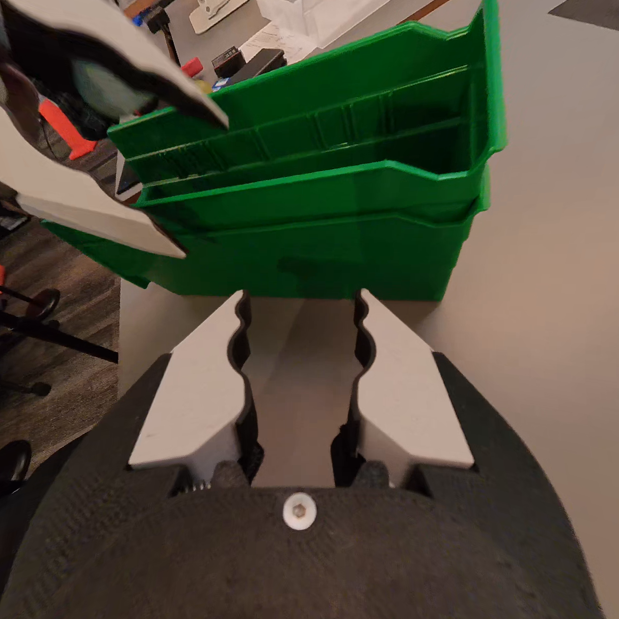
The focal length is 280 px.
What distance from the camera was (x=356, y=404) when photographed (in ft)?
0.249

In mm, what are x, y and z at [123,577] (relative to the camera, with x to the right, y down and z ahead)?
(-28, 40, 40)

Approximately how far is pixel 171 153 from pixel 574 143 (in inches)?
12.79

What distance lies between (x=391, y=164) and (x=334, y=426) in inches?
6.33

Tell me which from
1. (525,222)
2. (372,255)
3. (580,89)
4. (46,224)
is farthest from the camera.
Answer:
(580,89)

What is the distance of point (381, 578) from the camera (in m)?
0.041

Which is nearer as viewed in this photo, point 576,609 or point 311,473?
point 576,609

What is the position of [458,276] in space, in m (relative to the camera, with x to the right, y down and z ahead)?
(0.111, -0.024, 0.213)

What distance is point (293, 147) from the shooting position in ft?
0.697

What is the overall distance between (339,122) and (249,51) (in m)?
0.534

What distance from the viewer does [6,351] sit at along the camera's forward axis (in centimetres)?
155.0

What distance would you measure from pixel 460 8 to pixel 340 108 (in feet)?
1.196

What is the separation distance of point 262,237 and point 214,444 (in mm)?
127

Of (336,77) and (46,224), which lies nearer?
(336,77)

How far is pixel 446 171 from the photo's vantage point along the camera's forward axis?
20.0 centimetres

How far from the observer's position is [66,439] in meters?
1.168

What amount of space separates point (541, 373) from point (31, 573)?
22.2 cm

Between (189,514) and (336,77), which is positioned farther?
(336,77)

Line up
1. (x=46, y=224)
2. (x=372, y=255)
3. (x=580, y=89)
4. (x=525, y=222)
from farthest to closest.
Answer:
(x=580, y=89) > (x=525, y=222) > (x=46, y=224) > (x=372, y=255)

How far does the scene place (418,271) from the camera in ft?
0.565

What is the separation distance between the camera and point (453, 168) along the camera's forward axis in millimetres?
190

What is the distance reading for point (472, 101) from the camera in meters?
0.145

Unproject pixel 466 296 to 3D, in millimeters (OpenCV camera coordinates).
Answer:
(113, -9, 204)
